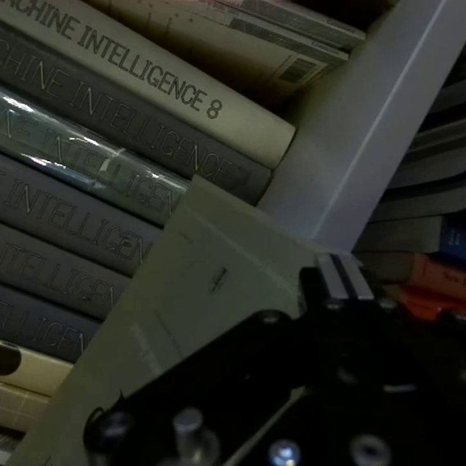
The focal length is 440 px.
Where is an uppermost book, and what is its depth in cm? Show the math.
Location: (63, 23)
Endpoints: (121, 85), (147, 39)
Size in the image = √((147 − 121)² + (85 − 39)²) = 53 px
Physical size ≈ 4.0 cm
Distance = focal length × physical size / size in the image = 440 × 4.0 / 53 = 33.2 cm
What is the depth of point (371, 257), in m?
0.471
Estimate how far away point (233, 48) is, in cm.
35.7
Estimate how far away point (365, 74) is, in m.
0.288
